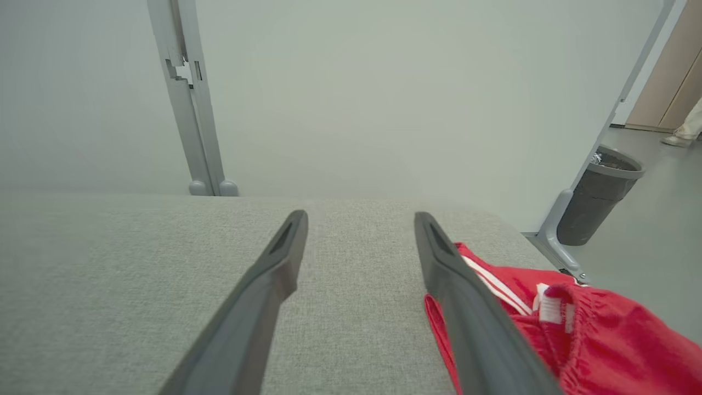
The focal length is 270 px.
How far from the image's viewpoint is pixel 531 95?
0.62 meters

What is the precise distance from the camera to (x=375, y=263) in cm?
27.5

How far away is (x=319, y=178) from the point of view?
67.0 cm

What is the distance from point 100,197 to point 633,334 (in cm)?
53.9

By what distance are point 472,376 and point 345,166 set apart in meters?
0.61

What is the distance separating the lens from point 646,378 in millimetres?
140

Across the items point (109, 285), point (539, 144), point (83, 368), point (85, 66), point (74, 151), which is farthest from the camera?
point (539, 144)

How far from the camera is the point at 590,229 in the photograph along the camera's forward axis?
0.92m

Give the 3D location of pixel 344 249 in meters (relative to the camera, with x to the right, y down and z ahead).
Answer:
(-0.007, 0.056, 0.289)

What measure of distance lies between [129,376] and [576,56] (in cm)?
88.0

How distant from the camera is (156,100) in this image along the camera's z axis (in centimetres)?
54.1

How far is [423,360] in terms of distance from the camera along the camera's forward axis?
19.6cm

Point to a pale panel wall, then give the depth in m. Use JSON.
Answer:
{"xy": [384, 93], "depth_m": 0.580}

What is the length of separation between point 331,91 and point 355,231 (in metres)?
0.36

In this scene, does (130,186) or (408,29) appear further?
(130,186)

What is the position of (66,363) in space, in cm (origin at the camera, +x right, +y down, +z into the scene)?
(-18.7, 10.9, 16.5)

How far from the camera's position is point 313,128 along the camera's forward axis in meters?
0.60

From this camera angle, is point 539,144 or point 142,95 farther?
point 539,144
